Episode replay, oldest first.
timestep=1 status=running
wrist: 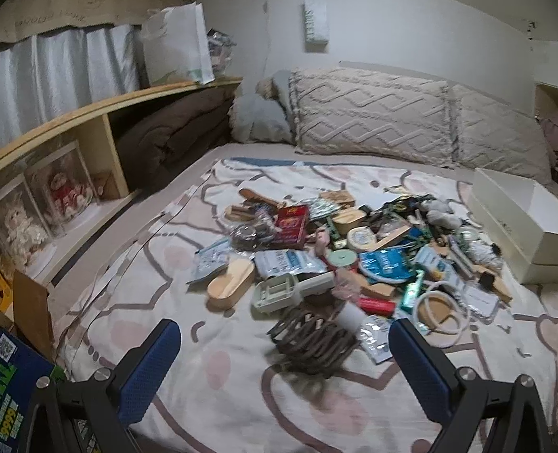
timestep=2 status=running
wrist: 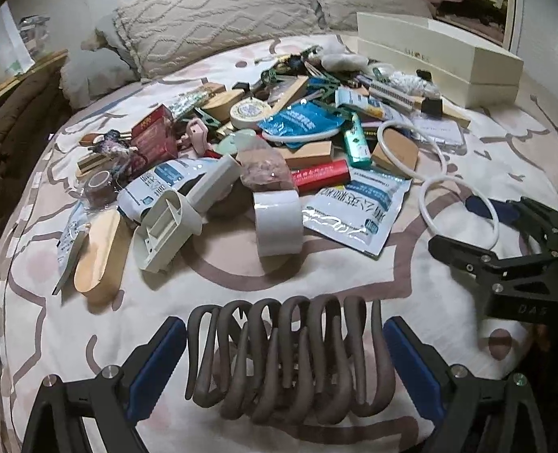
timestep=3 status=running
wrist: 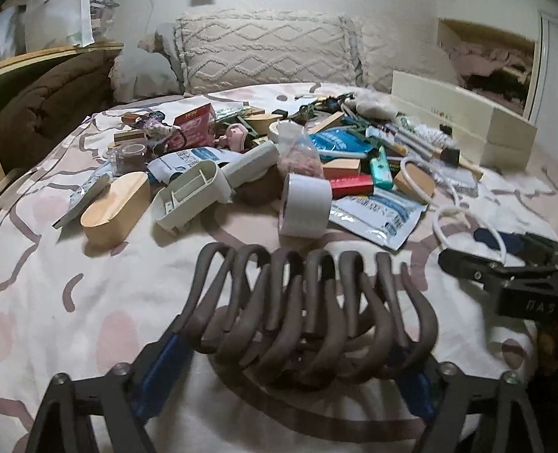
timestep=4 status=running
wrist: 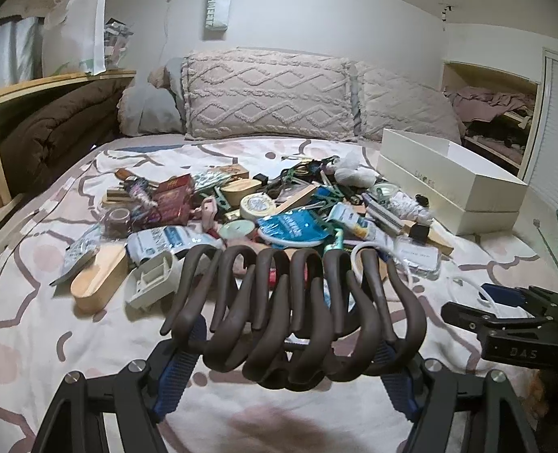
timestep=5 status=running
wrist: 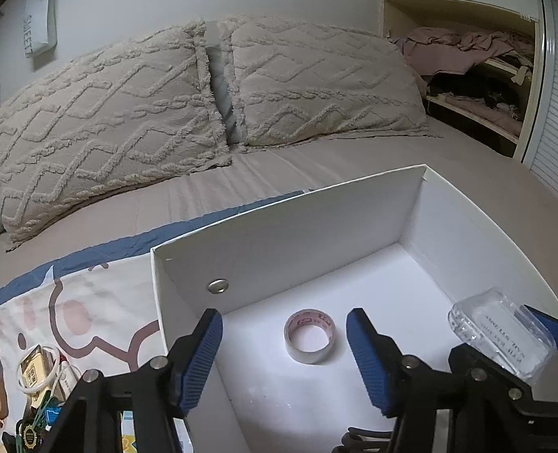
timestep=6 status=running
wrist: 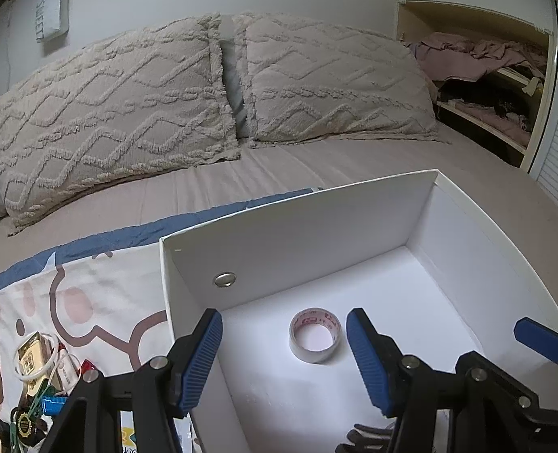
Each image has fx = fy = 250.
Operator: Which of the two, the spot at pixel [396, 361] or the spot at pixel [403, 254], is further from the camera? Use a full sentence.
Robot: For the spot at pixel [396, 361] versus the spot at pixel [403, 254], the deeper object is the spot at pixel [403, 254].
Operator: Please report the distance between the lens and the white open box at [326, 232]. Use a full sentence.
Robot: The estimated depth of the white open box at [326, 232] from the camera is 216 mm.
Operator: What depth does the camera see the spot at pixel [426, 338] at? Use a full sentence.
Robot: Measured from the camera, the spot at pixel [426, 338] is 199 mm away.
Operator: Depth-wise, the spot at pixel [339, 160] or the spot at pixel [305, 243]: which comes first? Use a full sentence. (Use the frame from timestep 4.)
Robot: In the comparison between the spot at pixel [339, 160] and the spot at pixel [305, 243], the closer to the camera is the spot at pixel [305, 243].
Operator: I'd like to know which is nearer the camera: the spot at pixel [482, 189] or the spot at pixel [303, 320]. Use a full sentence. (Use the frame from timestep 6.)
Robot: The nearer to the camera, of the spot at pixel [482, 189] and the spot at pixel [303, 320], is the spot at pixel [303, 320].
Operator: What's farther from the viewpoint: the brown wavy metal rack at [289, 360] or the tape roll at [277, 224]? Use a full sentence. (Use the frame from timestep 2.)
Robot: Of the pair the brown wavy metal rack at [289, 360] and the tape roll at [277, 224], the one farther out is the tape roll.
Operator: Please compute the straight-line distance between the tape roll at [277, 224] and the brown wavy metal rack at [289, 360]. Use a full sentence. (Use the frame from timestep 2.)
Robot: The distance from the tape roll at [277, 224] to the brown wavy metal rack at [289, 360] is 79 mm.
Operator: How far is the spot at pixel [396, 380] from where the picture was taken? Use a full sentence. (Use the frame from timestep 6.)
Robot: By my estimate, the spot at pixel [396, 380] is 63 mm from the camera.
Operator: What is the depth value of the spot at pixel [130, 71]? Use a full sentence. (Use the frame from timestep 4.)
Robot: The spot at pixel [130, 71] has a depth from the camera of 956 mm.
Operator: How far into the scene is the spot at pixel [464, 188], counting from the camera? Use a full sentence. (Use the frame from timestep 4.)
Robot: The spot at pixel [464, 188] appears at a camera distance of 332 mm.
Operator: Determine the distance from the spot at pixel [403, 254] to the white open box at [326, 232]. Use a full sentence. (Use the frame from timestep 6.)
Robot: The distance of the spot at pixel [403, 254] from the white open box at [326, 232] is about 137 mm.
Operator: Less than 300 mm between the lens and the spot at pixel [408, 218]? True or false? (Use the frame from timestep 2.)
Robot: true
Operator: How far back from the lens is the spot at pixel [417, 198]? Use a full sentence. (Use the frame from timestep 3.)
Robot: From the lens, the spot at pixel [417, 198] is about 212 mm away.
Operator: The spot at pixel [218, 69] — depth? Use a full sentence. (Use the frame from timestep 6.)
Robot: The spot at pixel [218, 69] appears at a camera distance of 484 mm.
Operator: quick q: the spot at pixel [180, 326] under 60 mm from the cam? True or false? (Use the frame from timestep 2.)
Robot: false
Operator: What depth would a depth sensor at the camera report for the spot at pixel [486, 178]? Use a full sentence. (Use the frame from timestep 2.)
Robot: The estimated depth of the spot at pixel [486, 178] from the camera is 192 mm.
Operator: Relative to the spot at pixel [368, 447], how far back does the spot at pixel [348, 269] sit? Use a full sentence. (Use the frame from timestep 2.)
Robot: Compared with the spot at pixel [368, 447], the spot at pixel [348, 269] is farther from the lens by 66 mm.
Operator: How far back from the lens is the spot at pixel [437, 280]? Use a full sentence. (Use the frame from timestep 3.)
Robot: The distance from the camera to the spot at pixel [437, 280] is 137 mm.
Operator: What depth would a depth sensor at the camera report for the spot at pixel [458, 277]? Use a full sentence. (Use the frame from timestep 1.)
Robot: The spot at pixel [458, 277] sits 318 mm from the camera.
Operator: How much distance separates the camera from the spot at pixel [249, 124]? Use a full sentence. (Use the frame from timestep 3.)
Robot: The photo places the spot at pixel [249, 124] at a depth of 329 mm.
